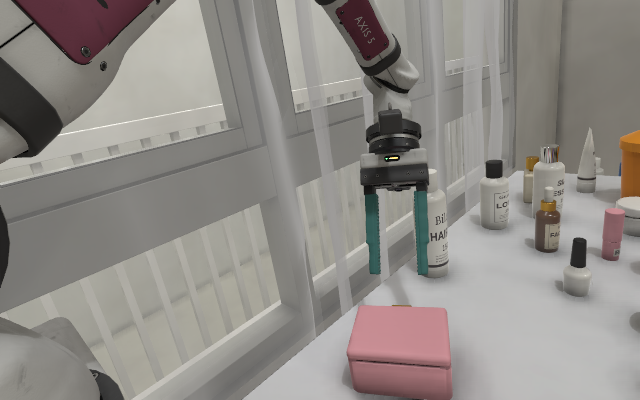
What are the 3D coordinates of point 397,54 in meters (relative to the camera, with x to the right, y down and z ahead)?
(0.091, -0.171, 0.431)

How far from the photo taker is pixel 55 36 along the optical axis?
0.450ft

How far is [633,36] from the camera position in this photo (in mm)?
1559

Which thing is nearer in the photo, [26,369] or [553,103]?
[26,369]

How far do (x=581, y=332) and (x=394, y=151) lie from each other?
0.293m

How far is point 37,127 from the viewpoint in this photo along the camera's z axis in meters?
0.135

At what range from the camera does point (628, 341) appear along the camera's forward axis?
0.390m

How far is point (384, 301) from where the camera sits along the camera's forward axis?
522mm

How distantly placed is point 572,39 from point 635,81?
324mm

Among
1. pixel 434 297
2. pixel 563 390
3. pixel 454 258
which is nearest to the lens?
pixel 563 390

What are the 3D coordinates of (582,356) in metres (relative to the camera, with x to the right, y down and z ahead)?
(0.273, 0.163, 0.381)

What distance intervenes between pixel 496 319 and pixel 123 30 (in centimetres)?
47.7

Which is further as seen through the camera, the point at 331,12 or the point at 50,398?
the point at 331,12

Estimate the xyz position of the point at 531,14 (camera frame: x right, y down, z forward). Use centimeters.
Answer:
(81.3, -71.3, 140.5)

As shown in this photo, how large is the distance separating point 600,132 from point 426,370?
1933 millimetres

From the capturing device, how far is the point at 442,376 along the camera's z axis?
0.344 m

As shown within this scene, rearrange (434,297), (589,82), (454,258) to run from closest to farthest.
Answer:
1. (434,297)
2. (454,258)
3. (589,82)

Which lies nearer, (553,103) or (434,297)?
(434,297)

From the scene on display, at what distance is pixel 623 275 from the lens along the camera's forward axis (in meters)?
0.494

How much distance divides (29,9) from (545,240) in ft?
2.111

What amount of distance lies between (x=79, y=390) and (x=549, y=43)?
1.995 m

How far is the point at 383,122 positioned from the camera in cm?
38.1

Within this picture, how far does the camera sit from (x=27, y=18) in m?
0.131
